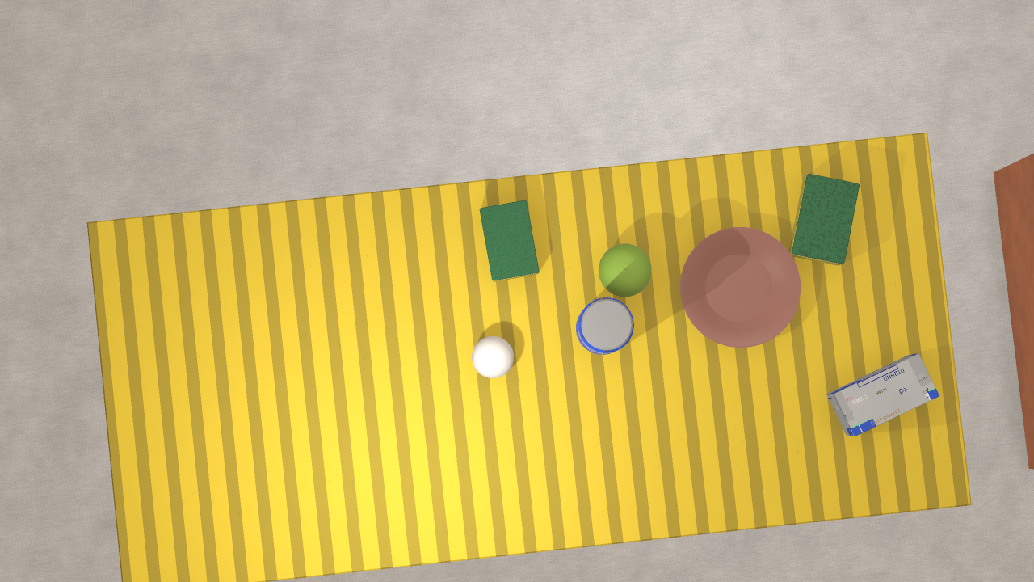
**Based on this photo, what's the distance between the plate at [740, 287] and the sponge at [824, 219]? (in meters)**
The real-world distance between the plate at [740, 287] and the sponge at [824, 219] is approximately 0.15 meters.

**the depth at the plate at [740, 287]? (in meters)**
The range from the camera to the plate at [740, 287] is 2.84 meters.

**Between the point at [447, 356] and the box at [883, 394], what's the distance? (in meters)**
Between the point at [447, 356] and the box at [883, 394], the distance is 0.58 meters.

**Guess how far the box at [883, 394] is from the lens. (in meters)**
The camera is separated from the box at [883, 394] by 2.76 meters.

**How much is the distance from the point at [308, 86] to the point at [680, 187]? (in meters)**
The direct distance between the point at [308, 86] and the point at [680, 187] works out to 1.09 meters.

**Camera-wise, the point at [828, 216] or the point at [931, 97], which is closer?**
The point at [828, 216] and the point at [931, 97] differ in depth, and the closer of them is the point at [828, 216].

